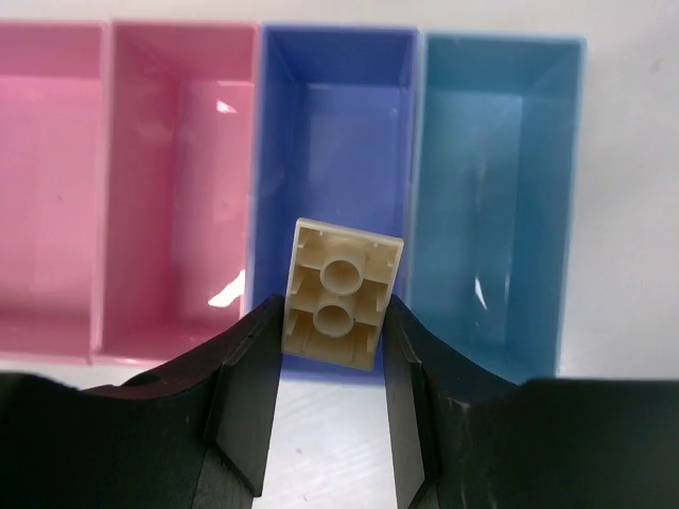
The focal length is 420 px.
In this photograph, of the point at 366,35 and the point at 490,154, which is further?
the point at 490,154

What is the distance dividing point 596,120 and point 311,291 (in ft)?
0.745

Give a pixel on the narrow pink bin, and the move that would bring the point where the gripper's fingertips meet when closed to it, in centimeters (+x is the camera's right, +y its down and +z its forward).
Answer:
(175, 159), offset (-10.5, -7.8, 11.5)

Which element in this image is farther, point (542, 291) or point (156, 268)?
point (156, 268)

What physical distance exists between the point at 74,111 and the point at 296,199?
158 millimetres

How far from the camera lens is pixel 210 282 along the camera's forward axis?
0.268 m

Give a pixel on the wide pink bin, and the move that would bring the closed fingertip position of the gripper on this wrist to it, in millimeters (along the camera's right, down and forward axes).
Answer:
[48,159], offset (-193, -80, 122)

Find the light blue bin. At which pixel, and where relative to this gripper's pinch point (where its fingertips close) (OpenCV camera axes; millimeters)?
[493,159], offset (96, -76, 109)

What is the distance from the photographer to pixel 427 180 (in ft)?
0.852

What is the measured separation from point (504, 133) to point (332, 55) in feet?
0.379

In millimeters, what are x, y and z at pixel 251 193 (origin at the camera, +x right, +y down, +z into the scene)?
(-46, -27, 196)

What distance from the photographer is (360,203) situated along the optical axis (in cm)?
26.3

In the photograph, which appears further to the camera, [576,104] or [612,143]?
[612,143]

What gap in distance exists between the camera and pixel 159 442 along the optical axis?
0.053 meters

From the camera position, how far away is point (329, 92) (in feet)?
0.860

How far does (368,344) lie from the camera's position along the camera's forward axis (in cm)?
13.6

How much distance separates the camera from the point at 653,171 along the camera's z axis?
0.256m

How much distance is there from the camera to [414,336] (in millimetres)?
103

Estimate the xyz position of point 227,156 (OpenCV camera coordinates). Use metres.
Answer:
(-0.078, -0.061, 0.266)

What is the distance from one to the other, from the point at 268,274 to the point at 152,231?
0.079 metres

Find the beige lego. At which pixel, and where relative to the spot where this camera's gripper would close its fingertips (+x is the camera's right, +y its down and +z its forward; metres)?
(340,290), offset (0.003, -0.007, -0.020)
